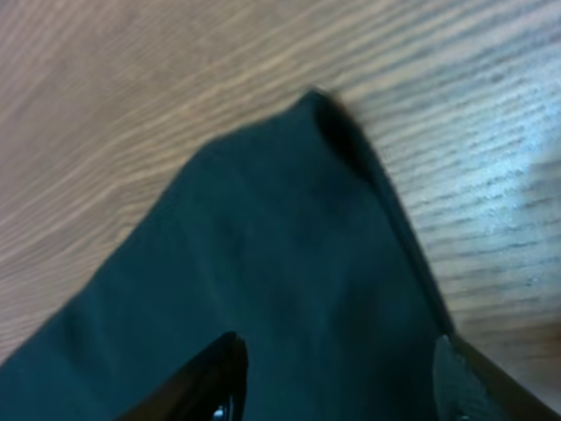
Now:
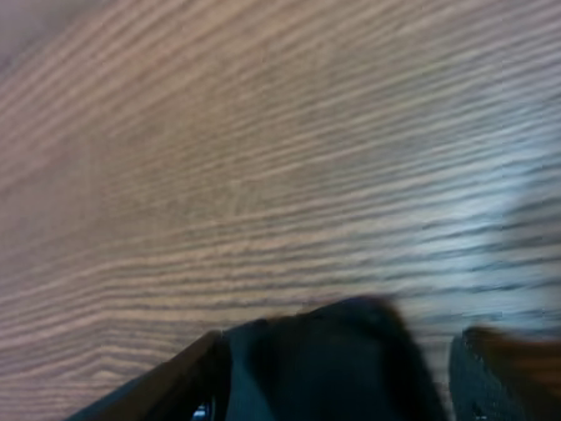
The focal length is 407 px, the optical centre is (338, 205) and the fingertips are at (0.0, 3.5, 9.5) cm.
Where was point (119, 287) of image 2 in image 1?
[125, 157]
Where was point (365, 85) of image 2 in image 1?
out of view
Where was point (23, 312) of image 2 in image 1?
[53, 204]
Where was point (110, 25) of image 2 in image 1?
out of view
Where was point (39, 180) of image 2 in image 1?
[44, 91]
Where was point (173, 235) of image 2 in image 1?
[161, 99]
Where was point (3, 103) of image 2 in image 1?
[1, 32]
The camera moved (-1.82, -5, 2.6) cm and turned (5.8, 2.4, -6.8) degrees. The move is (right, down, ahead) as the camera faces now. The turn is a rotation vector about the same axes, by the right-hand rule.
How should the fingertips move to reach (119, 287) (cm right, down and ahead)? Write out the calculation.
Match in image 1: (125, 157)
Lens distortion: small
Without the rotation = (125, 157) rotated by (-5.8, -2.4, 6.8) degrees = (110, 172)
Parallax in y = 172 - 287 = -115 px
Pixels from centre = 172 - 205 = -33 px
Depth = (focal length · move down - pixels from centre · move ahead) / parallax = (407 · (-5) - (-33) · 2.6) / (-115) = (-2035 - (-85.8)) / (-115) = -1949.2 / (-115) = 16.9 cm
Right of the camera ≈ -9.2 cm
Down from the camera ≈ 3.5 cm
Offset = (right, down, depth) - fingertips = (-9.2, 3.5, 16.9) - (0.0, 3.5, 9.5) = (-9.2, 0.0, 7.4) cm
Would the fingertips close on that exact spot? no
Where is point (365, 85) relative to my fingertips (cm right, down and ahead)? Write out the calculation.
Match in image 1: out of view, so can't triangulate
Depth by eye ≈ 12.4 cm
Right of the camera = (x - centre x) · depth / focal length = (365 - 338) · 12.4 / 407 = 0.8 cm
Down from the camera = (y - centre y) · depth / focal length = (85 - 205) · 12.4 / 407 = -3.7 cm
Offset = (right, down, depth) - fingertips = (0.8, -3.7, 12.4) - (0.0, 3.5, 9.5) = (0.8, -7.2, 2.9) cm
Would the fingertips close on that exact spot? no
